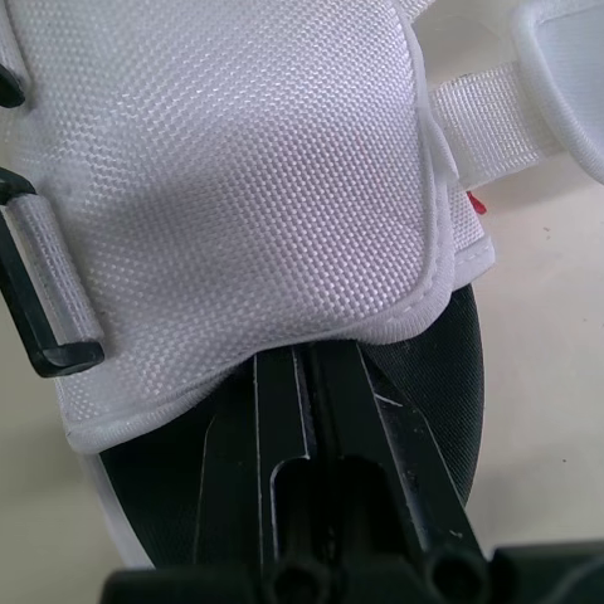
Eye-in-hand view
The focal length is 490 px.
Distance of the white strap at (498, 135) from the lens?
Somewhere near 3.8 in.
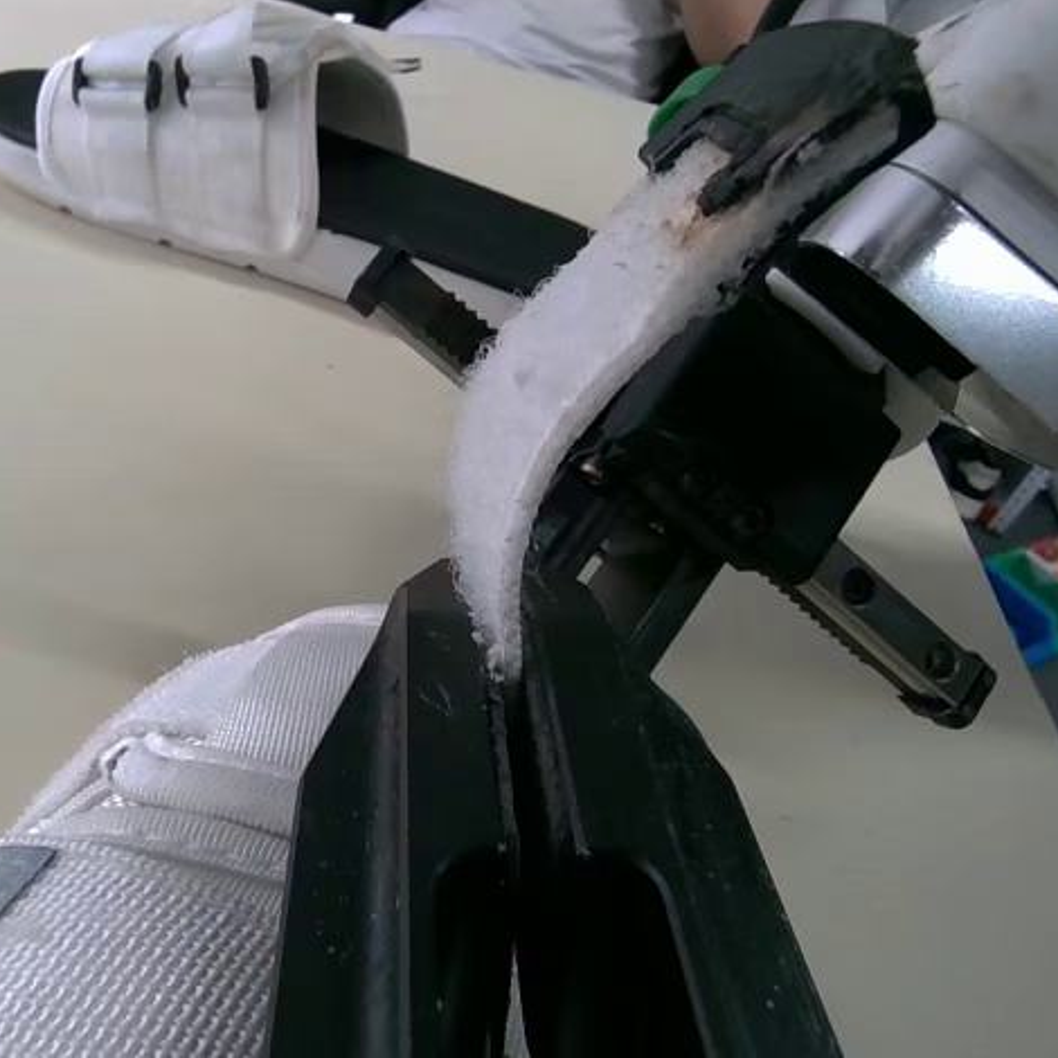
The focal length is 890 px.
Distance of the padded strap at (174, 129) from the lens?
Somewhere near 11.6 in.
